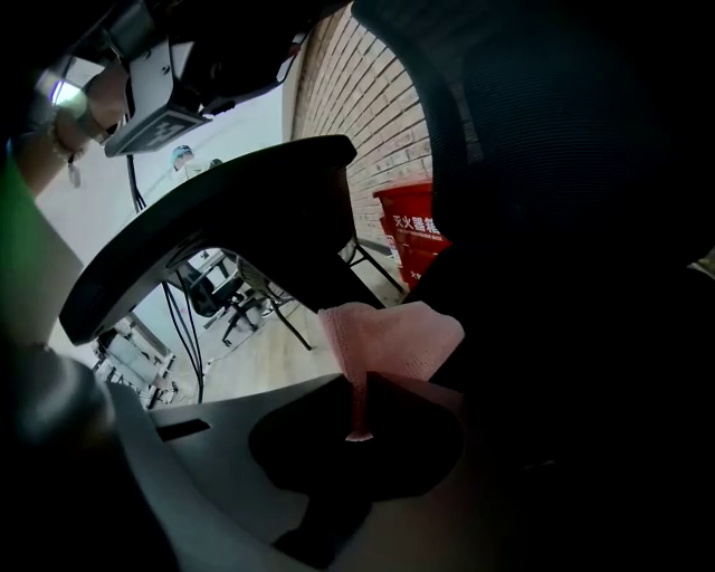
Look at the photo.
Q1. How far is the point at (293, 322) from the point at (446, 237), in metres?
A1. 1.122

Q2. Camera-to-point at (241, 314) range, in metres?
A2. 1.410

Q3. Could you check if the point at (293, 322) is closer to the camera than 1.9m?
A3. yes

